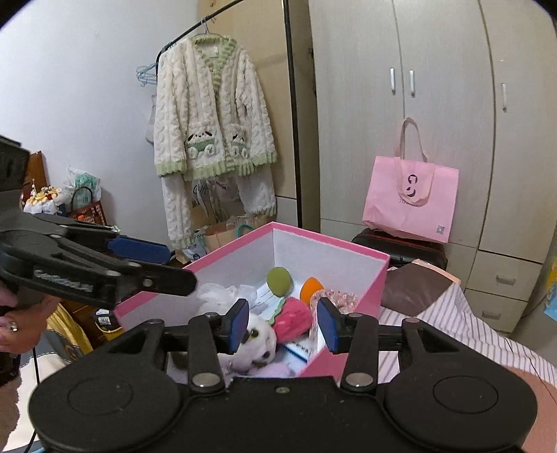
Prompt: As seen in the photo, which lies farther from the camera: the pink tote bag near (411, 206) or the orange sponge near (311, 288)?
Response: the pink tote bag

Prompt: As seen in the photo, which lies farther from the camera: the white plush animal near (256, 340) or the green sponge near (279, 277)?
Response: the green sponge

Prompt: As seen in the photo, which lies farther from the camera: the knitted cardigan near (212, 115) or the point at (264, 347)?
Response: the knitted cardigan near (212, 115)

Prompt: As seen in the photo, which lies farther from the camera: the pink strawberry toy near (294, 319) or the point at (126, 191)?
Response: the point at (126, 191)

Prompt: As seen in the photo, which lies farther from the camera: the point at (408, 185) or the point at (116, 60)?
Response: the point at (116, 60)

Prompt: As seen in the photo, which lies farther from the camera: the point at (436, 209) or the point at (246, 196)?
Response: the point at (246, 196)

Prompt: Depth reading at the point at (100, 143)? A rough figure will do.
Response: 1.11m

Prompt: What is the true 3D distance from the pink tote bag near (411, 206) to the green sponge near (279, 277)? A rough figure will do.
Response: 0.61m

